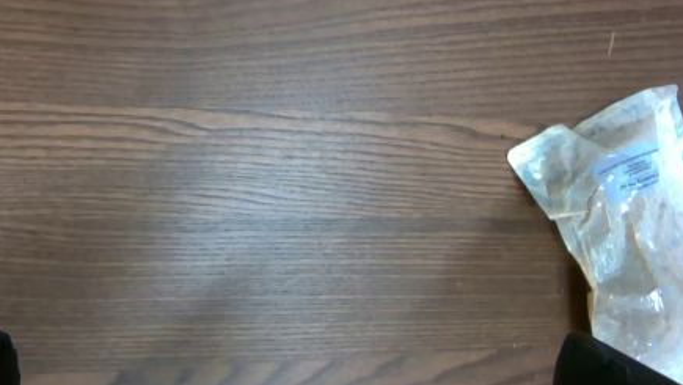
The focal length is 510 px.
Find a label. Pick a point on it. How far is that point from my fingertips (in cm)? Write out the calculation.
Where the fingertips would meet: at (272, 361), depth ≈ 9.5 cm
Label: at (625, 170), depth ≈ 36.2 cm
Ahead = object depth - fingertip depth = 36.2 - 9.5 = 26.7 cm
Right of the fingertips ≈ 25.0 cm
Down from the fingertips ≈ -4.1 cm
Total distance = √(ahead² + right² + down²) = √(26.7² + 25.0² + (-4.1)²) = 36.8 cm
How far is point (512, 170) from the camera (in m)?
0.373
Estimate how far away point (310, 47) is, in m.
0.353
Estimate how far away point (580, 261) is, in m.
0.365
